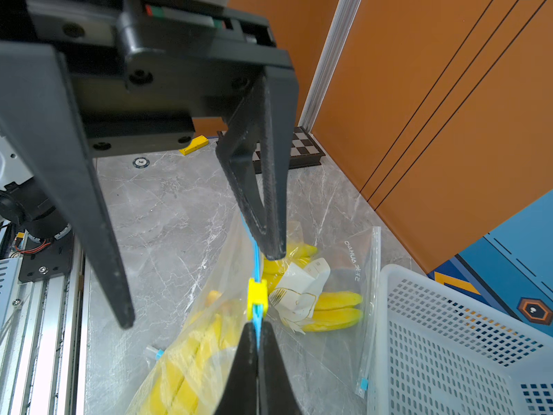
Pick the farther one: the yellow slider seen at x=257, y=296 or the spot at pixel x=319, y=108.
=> spot at pixel x=319, y=108
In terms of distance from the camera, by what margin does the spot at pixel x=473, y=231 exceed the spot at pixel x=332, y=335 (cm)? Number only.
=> 8.4
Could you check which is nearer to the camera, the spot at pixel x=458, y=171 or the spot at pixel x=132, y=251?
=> spot at pixel x=132, y=251
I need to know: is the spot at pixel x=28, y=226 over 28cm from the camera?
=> Yes.
